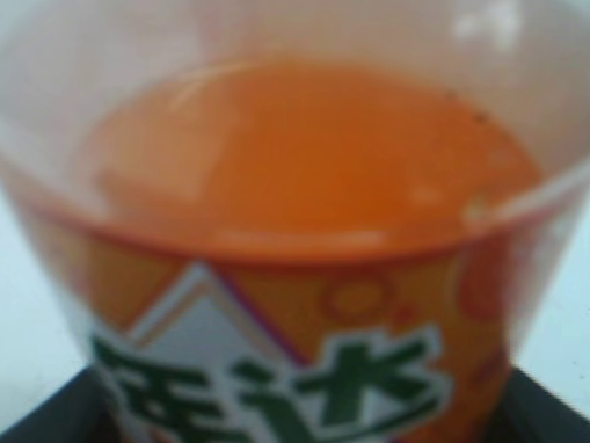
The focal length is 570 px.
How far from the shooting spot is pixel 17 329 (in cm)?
22.6

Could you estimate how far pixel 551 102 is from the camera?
33.6 centimetres

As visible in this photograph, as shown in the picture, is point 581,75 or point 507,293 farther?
point 581,75

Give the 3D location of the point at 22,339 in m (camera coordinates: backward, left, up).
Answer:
(-0.223, 0.106, -0.045)

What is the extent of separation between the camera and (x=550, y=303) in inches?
9.44

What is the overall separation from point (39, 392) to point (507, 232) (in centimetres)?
20.7

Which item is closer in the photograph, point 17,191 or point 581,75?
point 17,191

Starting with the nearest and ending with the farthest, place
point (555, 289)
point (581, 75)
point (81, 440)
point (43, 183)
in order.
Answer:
1. point (81, 440)
2. point (555, 289)
3. point (43, 183)
4. point (581, 75)

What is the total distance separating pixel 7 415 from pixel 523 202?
238 millimetres

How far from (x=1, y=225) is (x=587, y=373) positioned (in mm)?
256

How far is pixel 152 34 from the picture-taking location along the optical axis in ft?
1.163

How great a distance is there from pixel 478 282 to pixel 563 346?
0.138 ft

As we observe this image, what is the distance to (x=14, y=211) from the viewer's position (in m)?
0.280

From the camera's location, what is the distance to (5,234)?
0.263m

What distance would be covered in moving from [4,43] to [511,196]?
33.0 cm

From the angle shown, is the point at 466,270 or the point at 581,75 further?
the point at 581,75

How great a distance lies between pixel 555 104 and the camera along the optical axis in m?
0.335

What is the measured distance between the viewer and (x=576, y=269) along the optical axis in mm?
253

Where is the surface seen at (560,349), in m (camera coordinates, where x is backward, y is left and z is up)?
(-0.225, -0.101, -0.049)

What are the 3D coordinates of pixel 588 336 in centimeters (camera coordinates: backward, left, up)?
(-22.9, -11.4, -4.5)

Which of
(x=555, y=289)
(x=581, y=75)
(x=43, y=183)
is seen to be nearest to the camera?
(x=555, y=289)

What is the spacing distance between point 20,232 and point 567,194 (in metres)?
0.265

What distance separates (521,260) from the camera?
261 millimetres
